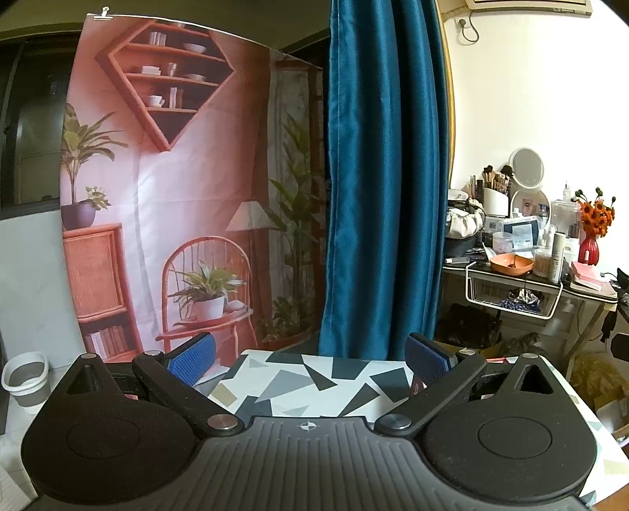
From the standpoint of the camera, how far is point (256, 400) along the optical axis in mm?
646

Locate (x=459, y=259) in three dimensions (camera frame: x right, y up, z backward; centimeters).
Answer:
(52.8, 2.3, -94.9)

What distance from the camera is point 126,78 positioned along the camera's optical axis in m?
0.723

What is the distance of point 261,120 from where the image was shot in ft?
3.890

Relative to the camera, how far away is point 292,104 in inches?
51.24

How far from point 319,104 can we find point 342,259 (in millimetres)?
1094

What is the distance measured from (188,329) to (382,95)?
1.064 metres

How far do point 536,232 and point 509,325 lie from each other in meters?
0.548

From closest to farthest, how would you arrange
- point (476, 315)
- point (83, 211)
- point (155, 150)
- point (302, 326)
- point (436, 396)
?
point (436, 396) < point (83, 211) < point (155, 150) < point (476, 315) < point (302, 326)

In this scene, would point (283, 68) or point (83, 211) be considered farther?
point (283, 68)

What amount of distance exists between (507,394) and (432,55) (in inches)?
46.04

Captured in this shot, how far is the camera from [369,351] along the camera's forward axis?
84.1cm

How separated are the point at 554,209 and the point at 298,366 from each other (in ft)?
4.052

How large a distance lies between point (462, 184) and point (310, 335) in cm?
113.5

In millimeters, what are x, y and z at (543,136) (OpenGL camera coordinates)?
(1089, 601, -948)

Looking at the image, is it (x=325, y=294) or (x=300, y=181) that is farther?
(x=300, y=181)

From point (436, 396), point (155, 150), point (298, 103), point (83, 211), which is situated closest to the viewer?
point (436, 396)

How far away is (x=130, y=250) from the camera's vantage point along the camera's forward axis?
2.890ft

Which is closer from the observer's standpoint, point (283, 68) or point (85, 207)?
point (85, 207)

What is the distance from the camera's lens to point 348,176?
2.322 feet

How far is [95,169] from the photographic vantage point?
0.732 metres

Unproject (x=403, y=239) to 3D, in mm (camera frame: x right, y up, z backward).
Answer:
(264, 75, -799)

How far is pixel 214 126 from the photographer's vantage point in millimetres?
1030
